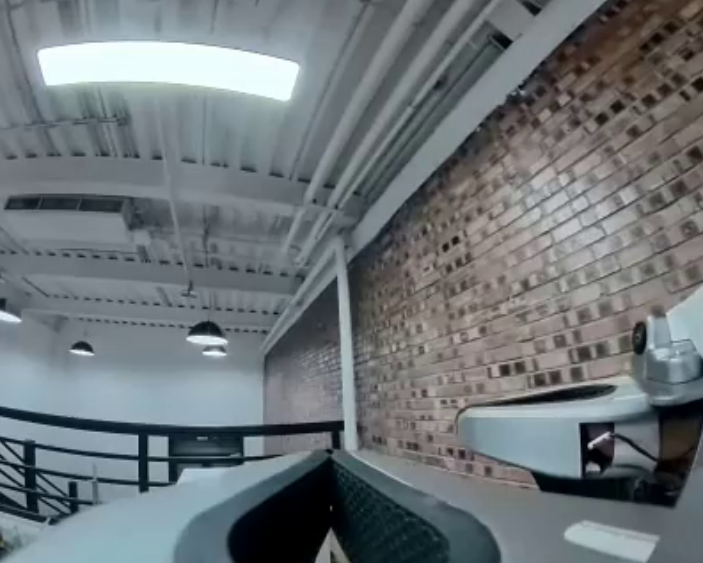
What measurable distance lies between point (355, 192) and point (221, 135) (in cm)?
130.7

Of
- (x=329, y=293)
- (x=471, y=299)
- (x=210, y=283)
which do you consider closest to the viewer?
(x=471, y=299)

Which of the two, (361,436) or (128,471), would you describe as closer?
(361,436)

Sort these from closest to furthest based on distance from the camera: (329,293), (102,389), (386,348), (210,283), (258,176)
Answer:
(386,348) → (258,176) → (329,293) → (210,283) → (102,389)

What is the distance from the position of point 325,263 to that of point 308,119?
1.374 m

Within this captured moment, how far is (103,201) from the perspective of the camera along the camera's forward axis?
186.0 centimetres

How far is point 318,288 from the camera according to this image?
128.55 inches

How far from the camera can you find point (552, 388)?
0.789 m

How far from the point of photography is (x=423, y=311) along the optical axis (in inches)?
59.73

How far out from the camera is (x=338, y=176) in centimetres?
238.2

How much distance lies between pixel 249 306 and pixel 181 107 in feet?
13.683

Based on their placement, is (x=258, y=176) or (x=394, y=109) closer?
(x=394, y=109)

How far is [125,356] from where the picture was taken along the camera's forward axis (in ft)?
15.605

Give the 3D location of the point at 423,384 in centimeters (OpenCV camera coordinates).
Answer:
(40.7, 56.3, 139.6)

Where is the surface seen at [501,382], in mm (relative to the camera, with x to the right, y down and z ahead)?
(629, 401, 988)

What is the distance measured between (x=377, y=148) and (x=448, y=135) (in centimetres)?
43.6

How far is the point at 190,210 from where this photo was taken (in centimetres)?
249.4

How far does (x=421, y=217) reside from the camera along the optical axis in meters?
1.644

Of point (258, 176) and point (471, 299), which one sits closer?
point (471, 299)

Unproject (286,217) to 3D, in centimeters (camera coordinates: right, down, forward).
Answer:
(-68.5, -69.8, 283.3)

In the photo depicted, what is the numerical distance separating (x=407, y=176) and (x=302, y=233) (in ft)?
4.881

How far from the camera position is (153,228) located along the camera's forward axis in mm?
2306

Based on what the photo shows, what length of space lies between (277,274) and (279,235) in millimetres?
1116
